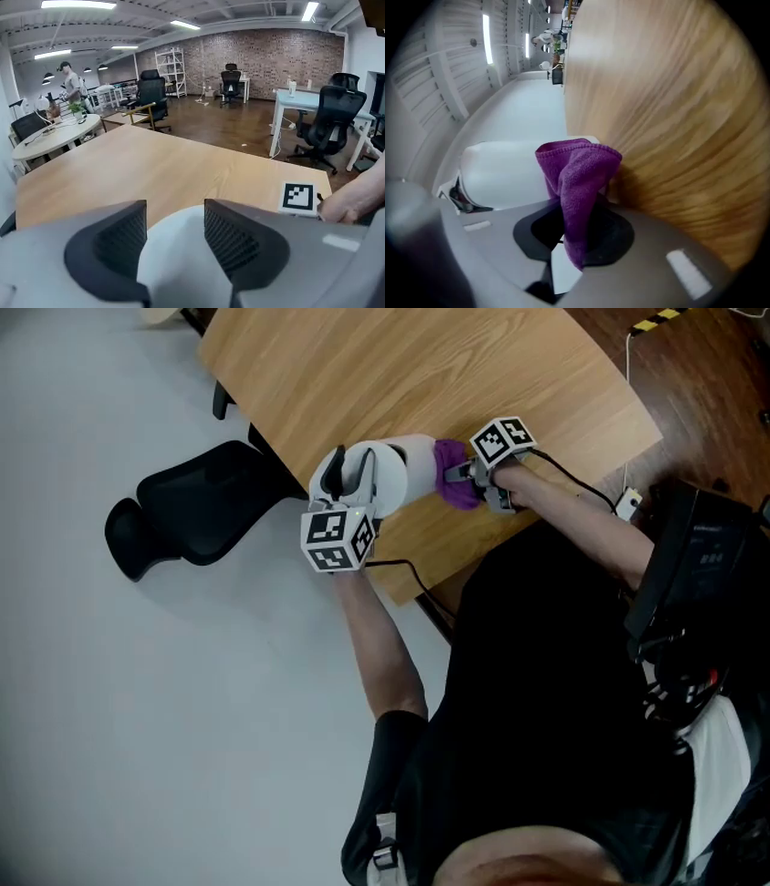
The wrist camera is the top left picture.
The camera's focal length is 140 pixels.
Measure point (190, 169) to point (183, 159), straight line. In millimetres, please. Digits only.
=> 69
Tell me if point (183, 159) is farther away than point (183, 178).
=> yes
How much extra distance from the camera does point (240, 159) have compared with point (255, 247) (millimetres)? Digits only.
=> 485
